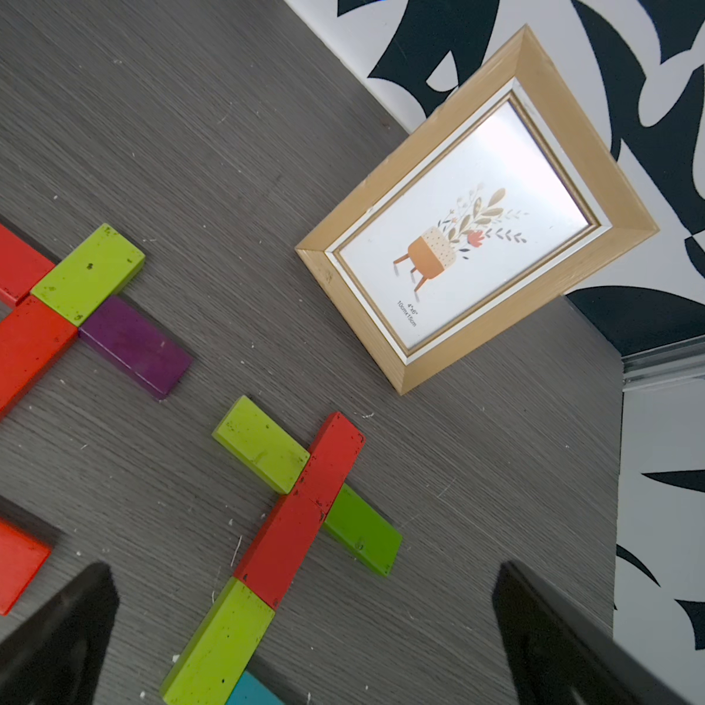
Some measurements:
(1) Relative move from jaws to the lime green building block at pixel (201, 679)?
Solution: Left: 2.3 inches, down: 5.5 inches, forward: 1.9 inches.
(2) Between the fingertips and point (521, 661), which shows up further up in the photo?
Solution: The fingertips.
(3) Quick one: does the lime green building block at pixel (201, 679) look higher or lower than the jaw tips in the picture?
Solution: Lower.
